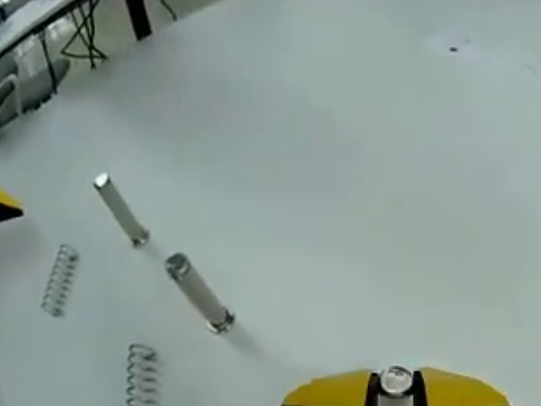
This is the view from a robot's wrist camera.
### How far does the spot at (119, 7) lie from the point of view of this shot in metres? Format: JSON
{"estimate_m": 4.084}

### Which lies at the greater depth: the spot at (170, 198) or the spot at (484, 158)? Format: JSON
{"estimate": "spot at (170, 198)"}

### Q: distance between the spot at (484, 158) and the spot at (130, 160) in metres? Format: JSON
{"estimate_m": 0.304}

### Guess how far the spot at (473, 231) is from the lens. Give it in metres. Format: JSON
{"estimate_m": 0.198}

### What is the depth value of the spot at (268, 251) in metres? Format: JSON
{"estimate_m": 0.225}

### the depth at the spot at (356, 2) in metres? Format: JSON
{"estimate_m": 0.526}

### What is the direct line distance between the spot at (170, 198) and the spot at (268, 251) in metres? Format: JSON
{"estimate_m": 0.100}

